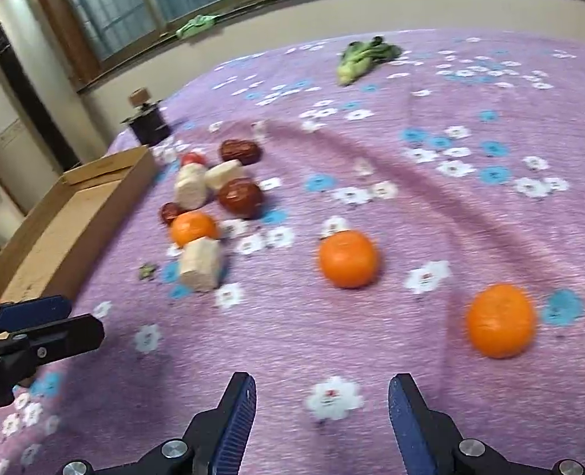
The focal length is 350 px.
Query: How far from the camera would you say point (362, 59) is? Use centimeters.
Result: Depth: 45.0 cm.
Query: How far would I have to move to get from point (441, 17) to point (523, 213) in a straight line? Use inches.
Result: My estimate is 47.6 in.
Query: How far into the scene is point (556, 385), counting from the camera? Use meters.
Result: Roughly 0.115 m from the viewpoint.
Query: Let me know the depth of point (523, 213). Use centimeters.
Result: Approximately 19.2 cm.
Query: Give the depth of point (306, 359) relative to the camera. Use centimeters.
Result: 17.1 cm or so.
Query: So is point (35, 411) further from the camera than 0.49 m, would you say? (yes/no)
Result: no
